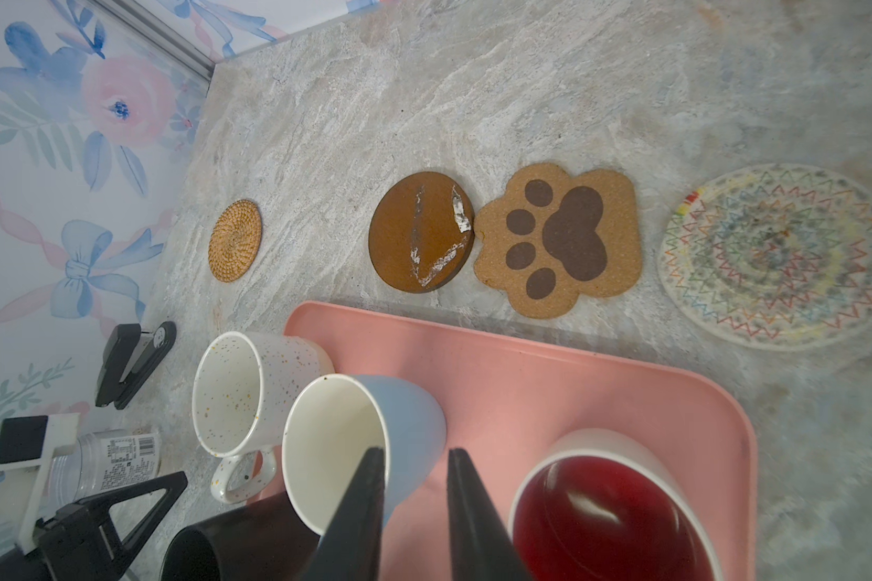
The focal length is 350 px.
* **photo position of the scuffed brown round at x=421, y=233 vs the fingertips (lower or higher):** higher
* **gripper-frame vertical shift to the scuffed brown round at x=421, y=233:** down 4 centimetres
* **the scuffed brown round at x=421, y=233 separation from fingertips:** 25 centimetres
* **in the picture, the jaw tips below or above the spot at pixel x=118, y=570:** above
